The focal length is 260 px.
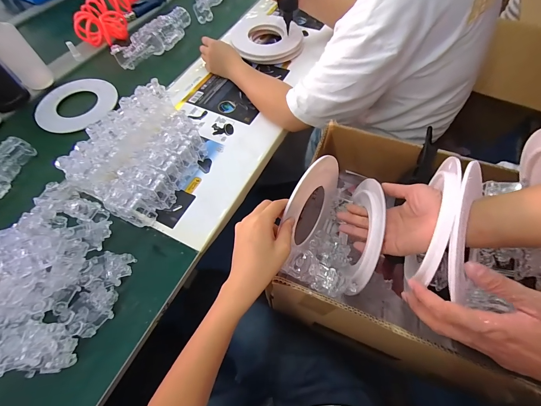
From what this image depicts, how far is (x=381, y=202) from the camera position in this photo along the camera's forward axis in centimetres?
37.4

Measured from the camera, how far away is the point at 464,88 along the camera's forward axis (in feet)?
1.724

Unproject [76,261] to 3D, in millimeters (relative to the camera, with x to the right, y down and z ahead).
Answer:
(-300, 90, 403)

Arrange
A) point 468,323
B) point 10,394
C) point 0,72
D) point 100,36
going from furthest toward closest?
point 100,36 > point 0,72 > point 10,394 > point 468,323

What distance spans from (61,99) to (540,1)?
1464mm

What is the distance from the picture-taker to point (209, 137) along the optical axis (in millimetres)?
589

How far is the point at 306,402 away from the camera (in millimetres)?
437

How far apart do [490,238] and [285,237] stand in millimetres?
220

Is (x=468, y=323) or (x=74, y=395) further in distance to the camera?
(x=74, y=395)

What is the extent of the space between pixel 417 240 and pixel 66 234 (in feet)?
1.729

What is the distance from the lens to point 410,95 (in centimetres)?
52.1

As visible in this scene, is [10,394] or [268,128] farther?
[268,128]

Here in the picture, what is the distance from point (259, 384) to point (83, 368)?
0.292 m

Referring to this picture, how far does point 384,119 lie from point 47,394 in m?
0.793

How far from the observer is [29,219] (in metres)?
0.414

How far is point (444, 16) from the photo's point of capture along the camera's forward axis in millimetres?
399

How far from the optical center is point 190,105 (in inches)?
25.21

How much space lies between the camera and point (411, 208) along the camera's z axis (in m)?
0.361

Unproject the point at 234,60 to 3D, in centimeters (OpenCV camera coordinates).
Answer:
(-9.0, -35.3, 64.7)

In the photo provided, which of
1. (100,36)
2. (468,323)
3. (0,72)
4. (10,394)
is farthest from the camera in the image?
(100,36)

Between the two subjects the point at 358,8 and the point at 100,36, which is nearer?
the point at 358,8

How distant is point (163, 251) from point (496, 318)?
46.6 centimetres

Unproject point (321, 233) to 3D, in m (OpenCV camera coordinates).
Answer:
(0.093, 0.055, 0.478)
